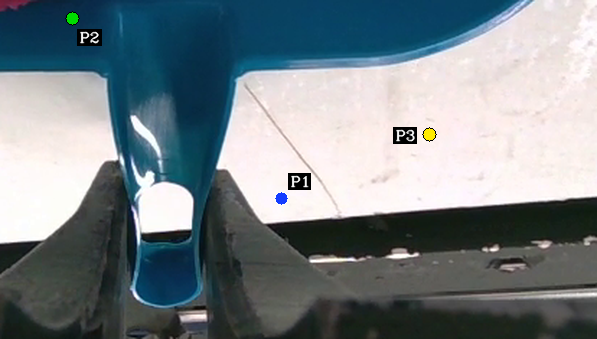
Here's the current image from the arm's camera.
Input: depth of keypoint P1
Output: 7.8 inches
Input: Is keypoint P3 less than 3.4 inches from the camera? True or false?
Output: False
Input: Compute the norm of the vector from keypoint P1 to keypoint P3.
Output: 2.0 inches
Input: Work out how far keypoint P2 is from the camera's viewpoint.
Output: 3.8 inches
